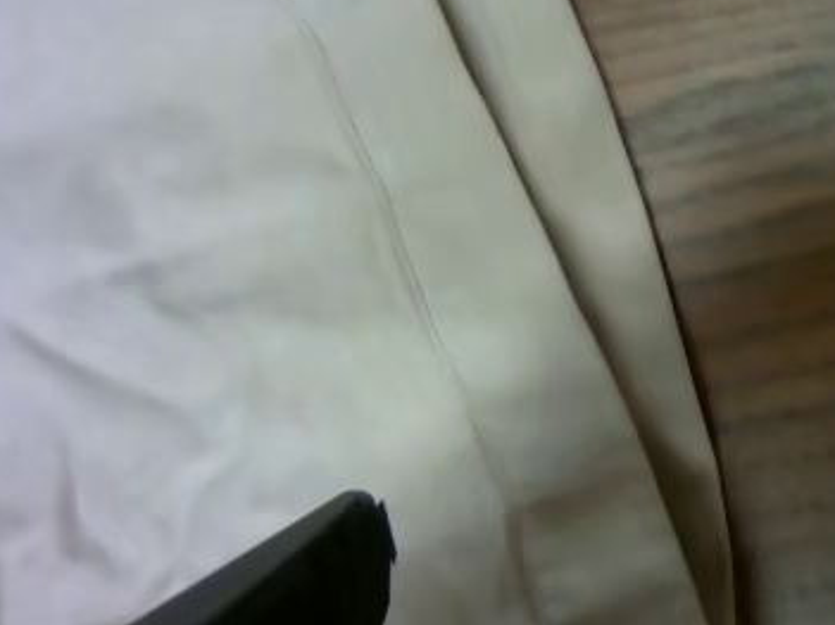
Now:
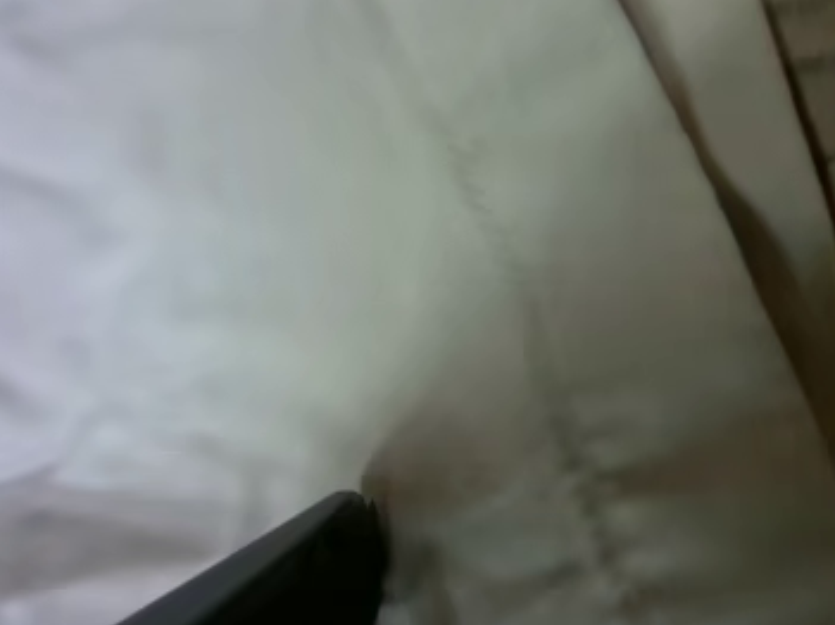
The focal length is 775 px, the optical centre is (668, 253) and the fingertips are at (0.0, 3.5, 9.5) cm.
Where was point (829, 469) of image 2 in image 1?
[709, 620]
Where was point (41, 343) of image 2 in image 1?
[135, 522]
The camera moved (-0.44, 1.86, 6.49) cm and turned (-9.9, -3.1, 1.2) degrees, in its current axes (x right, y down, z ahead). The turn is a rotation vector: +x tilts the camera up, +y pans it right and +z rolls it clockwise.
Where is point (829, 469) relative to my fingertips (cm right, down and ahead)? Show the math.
In image 1: (709, 620)
Lens distortion: small
Corrected for the turn = (709, 620) rotated by (9.9, 3.1, -1.2) degrees = (753, 467)
Disparity in x = 753 - 829 = -76 px
Pixels from centre = 753 - 668 = 85 px
Depth = (focal length * move right - pixels from centre * move ahead) / disparity = (775 * (-0.44) - 85 * 6.49) / (-76) = (-341 - 551.65) / (-76) = -892.65 / (-76) = 11.7 cm
Right of the camera = (x - centre x) * depth / focal length = (829 - 668) * 11.7 / 775 = 2.4 cm
Down from the camera = (y - centre y) * depth / focal length = (469 - 253) * 11.7 / 775 = 3.3 cm
Offset = (right, down, depth) - fingertips = (2.4, 3.3, 11.7) - (0.0, 3.5, 9.5) = (2.4, -0.2, 2.2) cm
Between the fingers? no
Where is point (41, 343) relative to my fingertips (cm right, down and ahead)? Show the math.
In image 1: (135, 522)
Lens distortion: small
Corrected for the turn = (135, 522) rotated by (9.9, 3.1, -1.2) degrees = (220, 382)
Disparity in x = 220 - 41 = 179 px
Pixels from centre = 220 - 668 = -448 px
Depth = (focal length * move right - pixels from centre * move ahead) / disparity = (775 * (-0.44) - (-448) * 6.49) / 179 = (-341 - (-2907.52)) / 179 = 2566.52 / 179 = 14.3 cm
Right of the camera ~ -11.7 cm
Down from the camera ~ 1.7 cm
Offset = (right, down, depth) - fingertips = (-11.7, 1.7, 14.3) - (0.0, 3.5, 9.5) = (-11.7, -1.8, 4.8) cm
Between the fingers? no
